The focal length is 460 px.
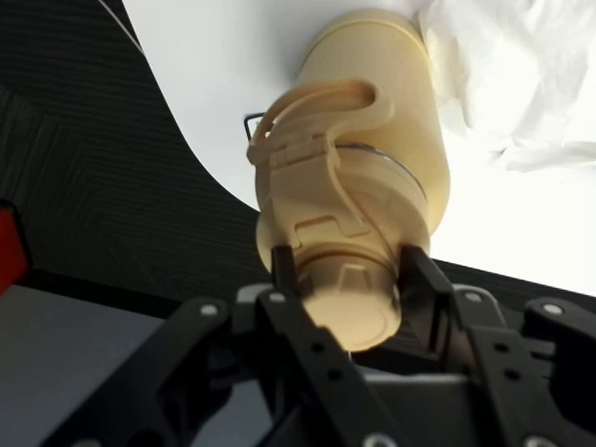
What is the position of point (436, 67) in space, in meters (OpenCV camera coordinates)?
(0.101, -0.115, 0.345)

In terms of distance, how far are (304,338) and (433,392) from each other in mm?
28

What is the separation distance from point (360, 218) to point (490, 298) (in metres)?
0.053

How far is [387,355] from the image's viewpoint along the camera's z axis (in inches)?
62.86

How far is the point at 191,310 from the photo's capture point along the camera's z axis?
0.116 m

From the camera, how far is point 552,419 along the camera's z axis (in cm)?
7.8

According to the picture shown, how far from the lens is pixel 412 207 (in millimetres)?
179

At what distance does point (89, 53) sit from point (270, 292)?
139.2 centimetres

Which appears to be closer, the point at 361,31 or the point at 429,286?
the point at 429,286

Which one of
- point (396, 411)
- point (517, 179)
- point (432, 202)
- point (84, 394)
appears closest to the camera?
point (396, 411)

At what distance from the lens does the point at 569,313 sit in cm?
12.2

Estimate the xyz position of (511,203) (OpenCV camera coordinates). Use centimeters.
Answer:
(18.6, -1.7, 41.7)

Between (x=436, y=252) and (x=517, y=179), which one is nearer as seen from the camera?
(x=517, y=179)

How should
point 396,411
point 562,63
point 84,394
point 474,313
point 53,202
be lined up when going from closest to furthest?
point 396,411
point 474,313
point 562,63
point 84,394
point 53,202

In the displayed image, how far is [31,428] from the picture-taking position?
139.5 cm

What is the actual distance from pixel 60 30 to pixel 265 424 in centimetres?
130.0

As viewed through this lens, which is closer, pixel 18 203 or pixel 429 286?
pixel 429 286

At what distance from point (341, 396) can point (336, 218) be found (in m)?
0.091

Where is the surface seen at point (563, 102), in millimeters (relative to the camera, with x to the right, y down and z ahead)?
(171, -79, 311)

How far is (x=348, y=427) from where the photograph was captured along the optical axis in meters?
0.074

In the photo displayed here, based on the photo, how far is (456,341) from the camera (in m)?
0.114

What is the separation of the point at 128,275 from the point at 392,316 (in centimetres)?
179.3

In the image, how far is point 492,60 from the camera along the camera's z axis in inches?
12.56
